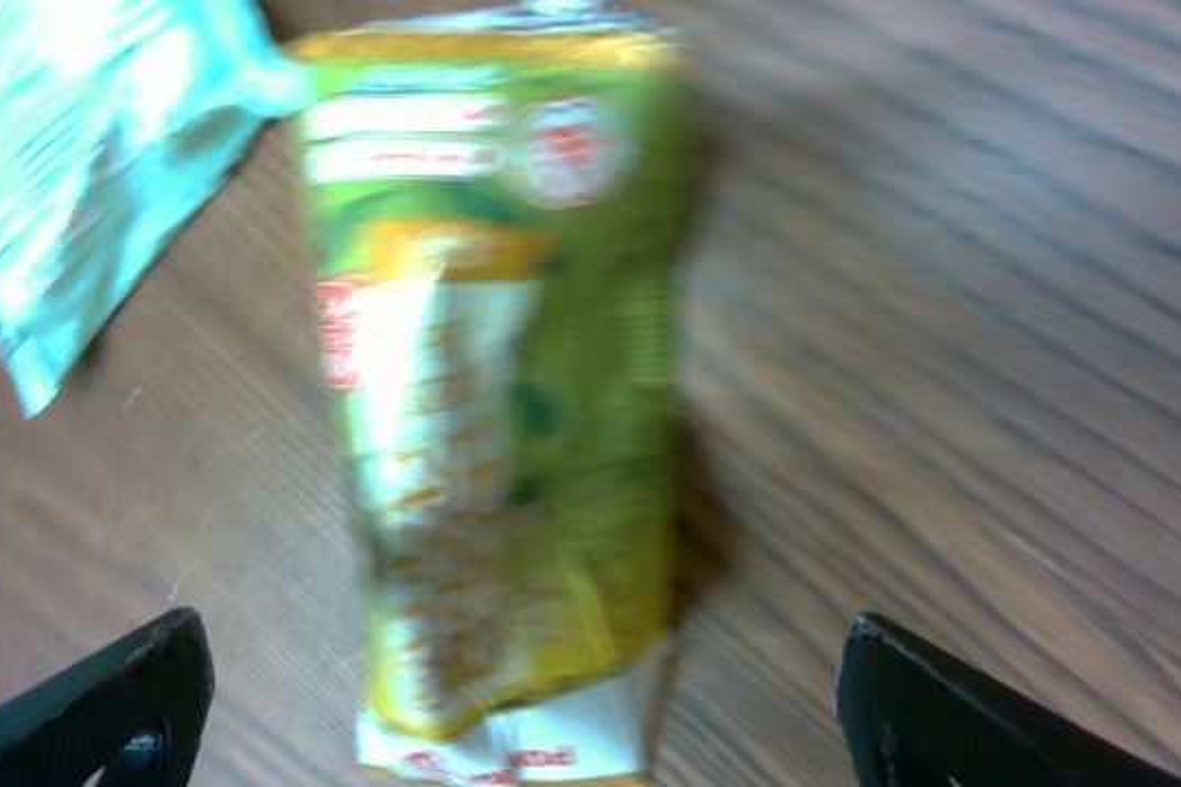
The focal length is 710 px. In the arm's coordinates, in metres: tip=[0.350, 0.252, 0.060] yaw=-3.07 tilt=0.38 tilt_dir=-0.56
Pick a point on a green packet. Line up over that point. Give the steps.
Green packet: pixel (495, 141)
Where the gripper would land: (573, 559)
Offset right in the image ≈ -0.006 m
Offset up in the image ≈ 0.067 m
Image right, in the arm's axes = (cos(yaw), sin(yaw)) = (cos(-3.07), sin(-3.07)) = (-0.997, -0.072)
Image up, in the arm's axes = (-sin(yaw), cos(yaw)) = (0.072, -0.997)
Move = offset right × image right + offset up × image up = -0.006 × (-0.997, -0.072) + 0.067 × (0.072, -0.997) = (0.011, -0.066) m
Target = tip + move = (0.350, 0.252) + (0.011, -0.066) = (0.361, 0.186) m
Distance to move = √(0.011² + (-0.066)²) = 0.067 m
Already lined up (within 0.02 m)? 0.067 ≥ 0.02, so no
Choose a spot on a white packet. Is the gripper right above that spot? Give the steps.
White packet: pixel (62, 143)
Where the gripper would land: (573, 559)
Offset right in the image ≈ -0.122 m
Offset up in the image ≈ 0.075 m
Image right, in the arm's axes = (cos(yaw), sin(yaw)) = (cos(-3.07), sin(-3.07)) = (-0.997, -0.072)
Image up, in the arm's axes = (-sin(yaw), cos(yaw)) = (0.072, -0.997)
Move = offset right × image right + offset up × image up = -0.122 × (-0.997, -0.072) + 0.075 × (0.072, -0.997) = (0.127, -0.066) m
Target = tip + move = (0.350, 0.252) + (0.127, -0.066) = (0.477, 0.186) m
Distance to move = √(0.127² + (-0.066)²) = 0.143 m
Lined up (within 0.02 m)? 0.143 ≥ 0.02, so no
